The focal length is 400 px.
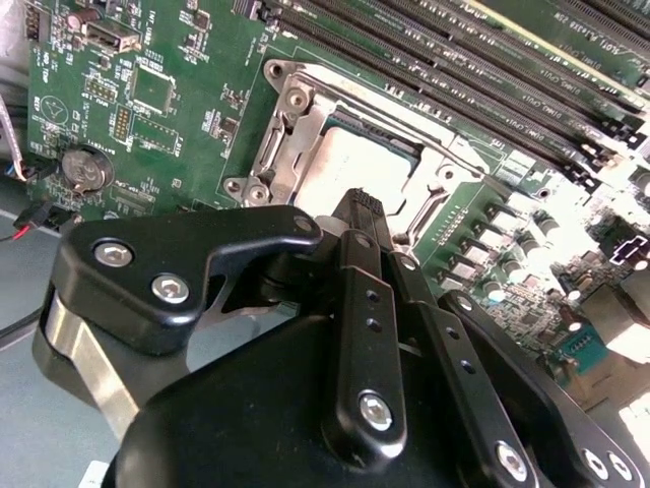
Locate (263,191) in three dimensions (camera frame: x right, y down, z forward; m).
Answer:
(-0.027, -0.022, 0.179)

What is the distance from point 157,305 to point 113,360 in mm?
11

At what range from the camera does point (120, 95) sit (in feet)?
0.557

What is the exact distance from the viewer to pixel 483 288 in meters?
0.203

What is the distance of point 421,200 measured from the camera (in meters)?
0.176

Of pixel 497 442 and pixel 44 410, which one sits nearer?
pixel 497 442

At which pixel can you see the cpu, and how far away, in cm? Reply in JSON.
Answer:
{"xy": [350, 168], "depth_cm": 16.8}

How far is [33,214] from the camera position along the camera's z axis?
7.36 inches

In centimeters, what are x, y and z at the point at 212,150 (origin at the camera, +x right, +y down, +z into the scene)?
(-5.0, -4.1, 17.9)

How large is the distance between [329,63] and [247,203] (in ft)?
0.234

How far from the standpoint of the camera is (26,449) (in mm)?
133

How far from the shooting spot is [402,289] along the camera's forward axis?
0.113 meters

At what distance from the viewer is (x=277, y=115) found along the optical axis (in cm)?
16.3

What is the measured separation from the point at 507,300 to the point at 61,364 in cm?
19.7

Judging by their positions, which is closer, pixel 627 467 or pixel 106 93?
pixel 627 467

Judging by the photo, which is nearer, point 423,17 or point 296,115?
point 423,17

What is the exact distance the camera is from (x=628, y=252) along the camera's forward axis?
0.564 ft

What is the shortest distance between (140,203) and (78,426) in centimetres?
10.2
